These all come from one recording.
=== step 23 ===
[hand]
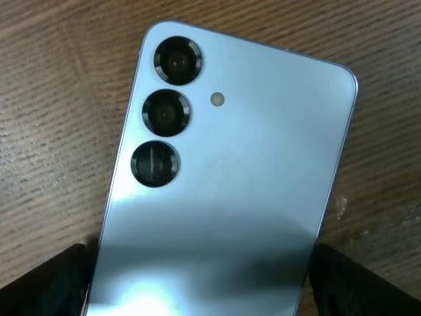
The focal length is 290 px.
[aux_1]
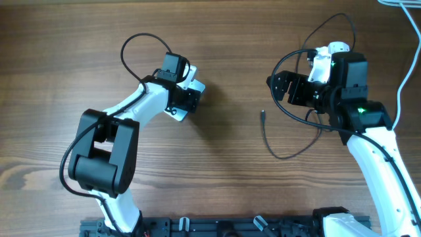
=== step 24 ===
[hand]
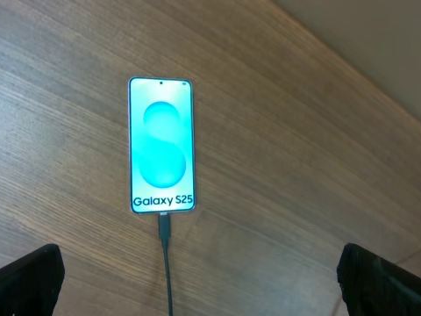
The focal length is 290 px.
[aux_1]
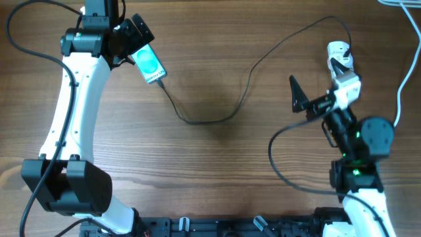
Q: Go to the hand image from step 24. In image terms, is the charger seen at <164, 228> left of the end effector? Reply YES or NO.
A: YES
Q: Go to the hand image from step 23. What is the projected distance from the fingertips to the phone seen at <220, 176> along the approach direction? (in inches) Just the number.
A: 0.4
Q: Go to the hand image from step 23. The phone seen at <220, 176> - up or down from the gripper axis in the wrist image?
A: up
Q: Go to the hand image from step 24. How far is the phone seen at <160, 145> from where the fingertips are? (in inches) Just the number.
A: 9.1
